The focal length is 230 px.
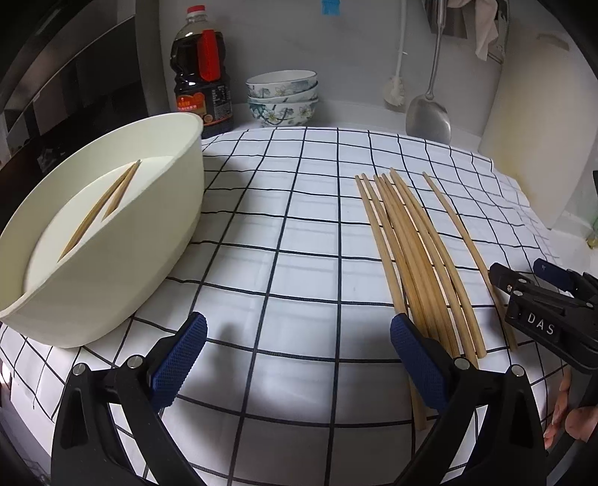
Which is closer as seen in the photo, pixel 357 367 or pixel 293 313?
pixel 357 367

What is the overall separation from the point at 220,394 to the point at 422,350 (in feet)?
0.341

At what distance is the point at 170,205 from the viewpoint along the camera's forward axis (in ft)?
0.391

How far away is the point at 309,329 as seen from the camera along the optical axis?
0.133 m

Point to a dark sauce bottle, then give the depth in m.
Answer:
(202,71), 0.259 m

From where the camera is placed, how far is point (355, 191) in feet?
0.751

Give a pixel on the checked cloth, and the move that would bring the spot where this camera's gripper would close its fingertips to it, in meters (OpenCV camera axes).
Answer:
[299, 232], offset (0.000, -0.049, 0.058)

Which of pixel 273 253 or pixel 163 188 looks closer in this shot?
pixel 163 188

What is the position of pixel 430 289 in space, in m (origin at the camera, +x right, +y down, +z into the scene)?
(0.096, 0.029, 0.146)

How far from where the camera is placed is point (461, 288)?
0.479 feet

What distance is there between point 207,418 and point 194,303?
2.98 inches

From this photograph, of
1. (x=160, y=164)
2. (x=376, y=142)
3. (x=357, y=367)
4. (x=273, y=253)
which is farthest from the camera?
(x=376, y=142)

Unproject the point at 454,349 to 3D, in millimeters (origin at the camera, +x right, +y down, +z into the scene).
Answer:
(102, 65, 115)

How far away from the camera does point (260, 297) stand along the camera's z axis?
0.147 m

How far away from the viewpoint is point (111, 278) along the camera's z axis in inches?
3.57

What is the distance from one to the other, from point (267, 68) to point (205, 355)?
1.523 feet

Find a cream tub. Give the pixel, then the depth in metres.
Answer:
[123,243], 0.091 metres

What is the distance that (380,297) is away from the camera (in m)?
0.148

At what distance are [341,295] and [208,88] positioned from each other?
14.23 inches

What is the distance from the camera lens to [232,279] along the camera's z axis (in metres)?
0.155
